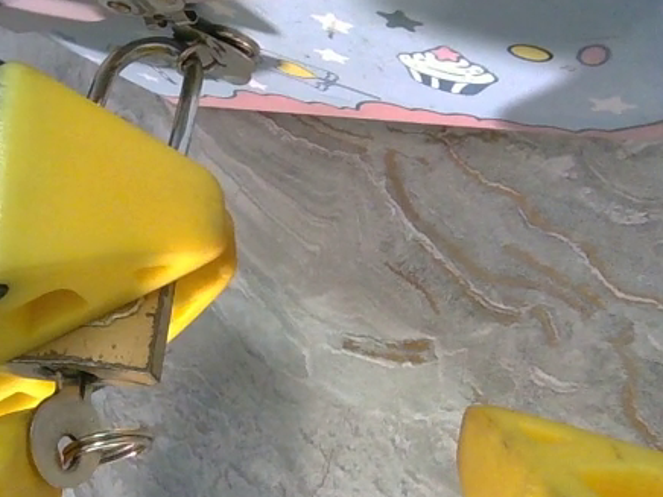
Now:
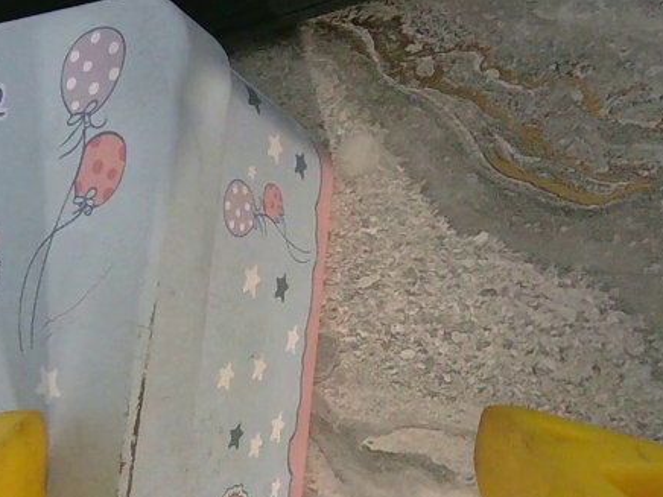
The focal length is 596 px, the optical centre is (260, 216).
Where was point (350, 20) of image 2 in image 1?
out of view
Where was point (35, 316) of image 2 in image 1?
out of view
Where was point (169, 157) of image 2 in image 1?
out of view
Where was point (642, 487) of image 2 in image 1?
on the gripper
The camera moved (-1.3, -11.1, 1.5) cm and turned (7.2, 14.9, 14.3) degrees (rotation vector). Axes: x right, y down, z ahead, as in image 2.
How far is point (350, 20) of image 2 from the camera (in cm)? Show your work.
In image 1: out of view, so can't triangulate
Depth ≈ 17.1 cm
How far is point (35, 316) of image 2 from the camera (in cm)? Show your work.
In image 1: out of view, so can't triangulate
Depth ≈ 10.1 cm
